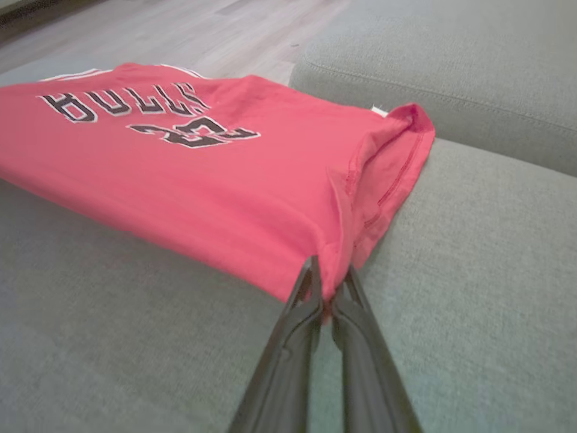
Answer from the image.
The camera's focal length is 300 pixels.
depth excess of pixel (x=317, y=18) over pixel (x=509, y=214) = 129.2 cm
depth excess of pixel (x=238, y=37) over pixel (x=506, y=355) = 126.3 cm
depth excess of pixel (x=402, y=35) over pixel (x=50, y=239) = 23.8 cm
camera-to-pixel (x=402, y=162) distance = 25.7 cm
